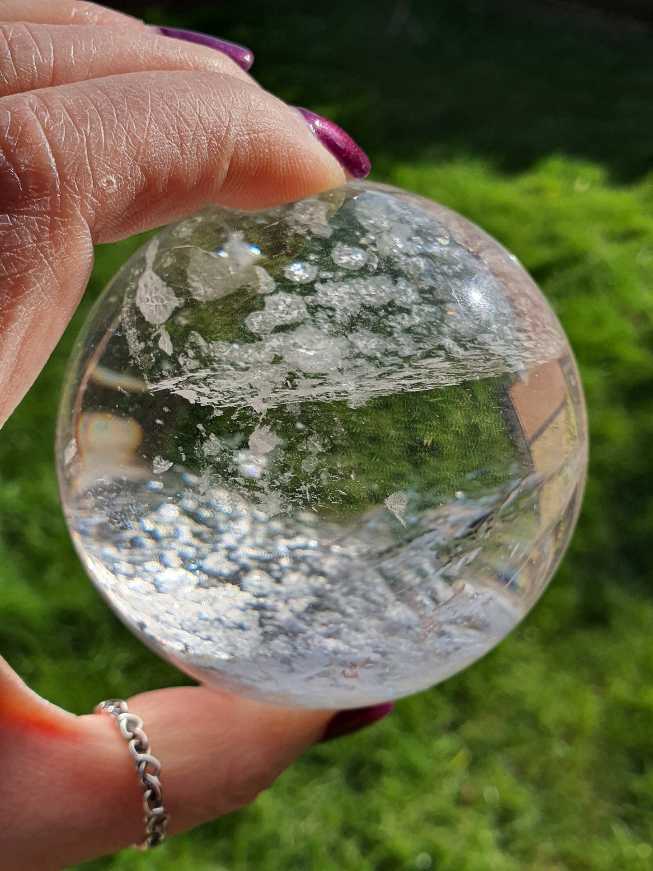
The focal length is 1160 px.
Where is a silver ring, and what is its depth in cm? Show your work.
Pixel: (142, 770)
Edges: (119, 699), (161, 841)
Apparent span = √((161 − 119)² + (841 − 699)²) = 148 px
True span ≈ 2.1 cm
Distance from the camera = focal length × true span / apparent span = 1160 × 2.1 / 148 = 16.5 cm
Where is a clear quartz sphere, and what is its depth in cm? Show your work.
Pixel: (323, 448)
Edges: (66, 513), (575, 378)
Apparent span = √((575 − 66)² + (513 − 378)²) = 527 px
True span ≈ 6.3 cm
Distance from the camera = focal length × true span / apparent span = 1160 × 6.3 / 527 = 13.9 cm
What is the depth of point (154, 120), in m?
0.14
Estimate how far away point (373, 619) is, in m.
0.14
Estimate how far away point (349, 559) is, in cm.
13.6
